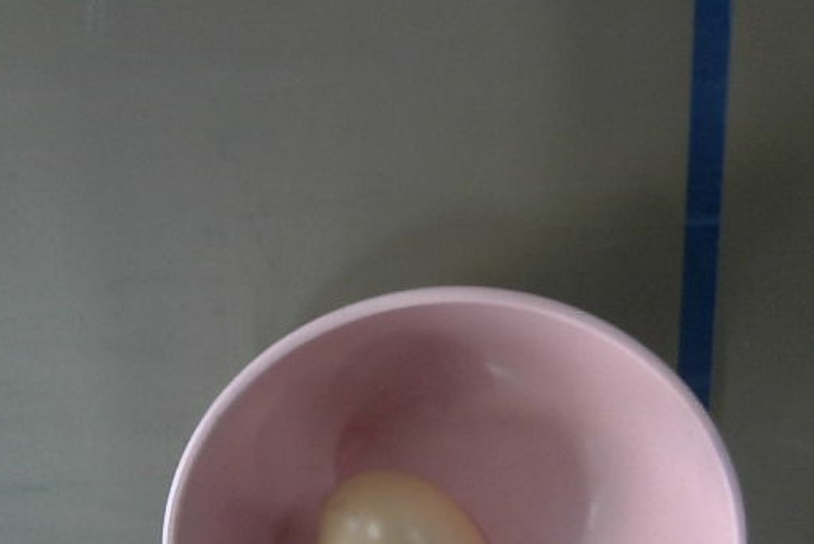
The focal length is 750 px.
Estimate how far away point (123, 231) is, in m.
0.205
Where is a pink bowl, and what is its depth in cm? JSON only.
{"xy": [587, 464], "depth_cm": 20.7}
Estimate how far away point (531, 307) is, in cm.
15.4
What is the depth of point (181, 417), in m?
0.220
